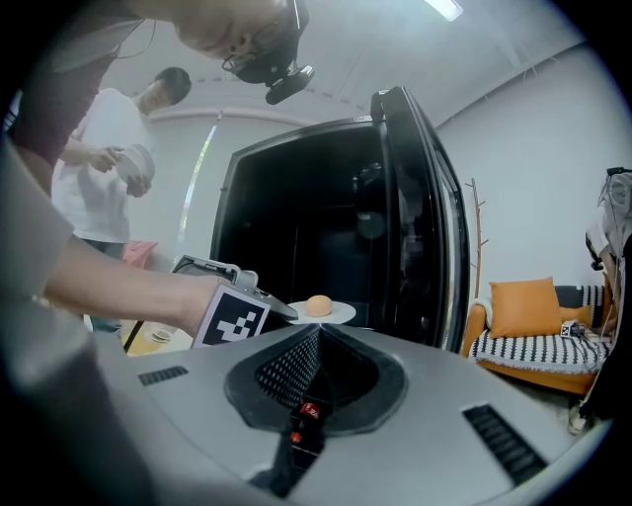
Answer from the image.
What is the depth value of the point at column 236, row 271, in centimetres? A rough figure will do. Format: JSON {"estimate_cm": 16}
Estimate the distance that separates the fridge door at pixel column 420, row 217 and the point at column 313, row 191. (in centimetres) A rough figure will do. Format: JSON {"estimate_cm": 34}
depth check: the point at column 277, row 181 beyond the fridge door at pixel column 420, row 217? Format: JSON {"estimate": true}
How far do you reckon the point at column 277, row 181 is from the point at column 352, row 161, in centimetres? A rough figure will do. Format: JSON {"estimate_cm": 19}
